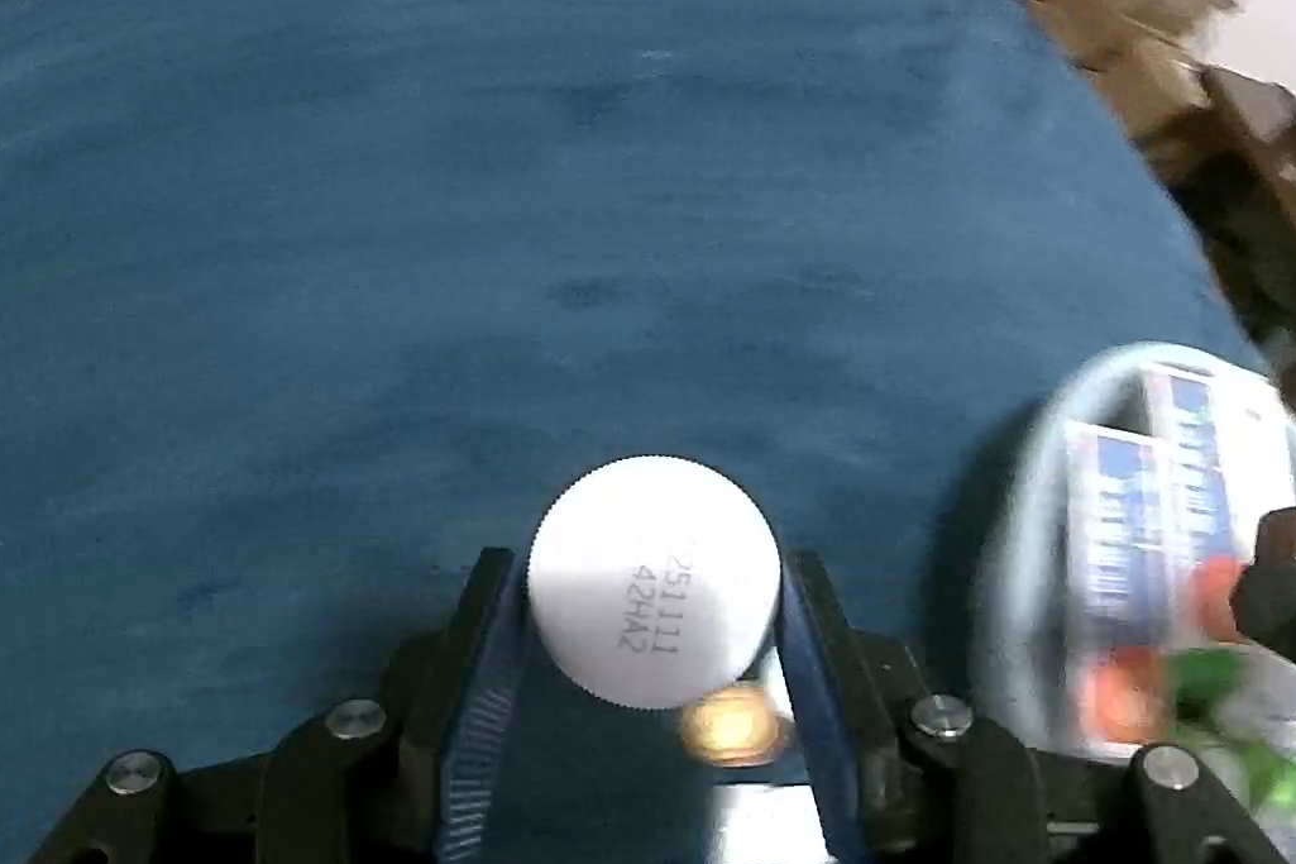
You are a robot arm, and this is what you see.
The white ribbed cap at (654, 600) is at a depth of 10.3 cm.
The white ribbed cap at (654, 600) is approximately 3.5 cm in width.
